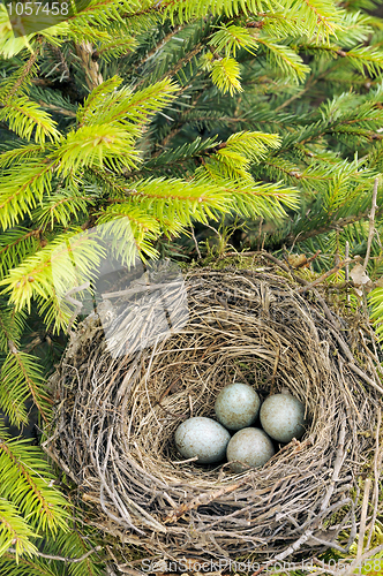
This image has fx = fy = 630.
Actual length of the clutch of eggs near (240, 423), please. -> Maybe 2.7 inches.
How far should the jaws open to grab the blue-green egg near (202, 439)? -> It's about 0.9 inches across.
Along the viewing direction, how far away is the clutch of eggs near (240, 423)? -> 13.2 inches.
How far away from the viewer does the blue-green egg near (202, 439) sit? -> The blue-green egg near (202, 439) sits about 12.7 inches away.
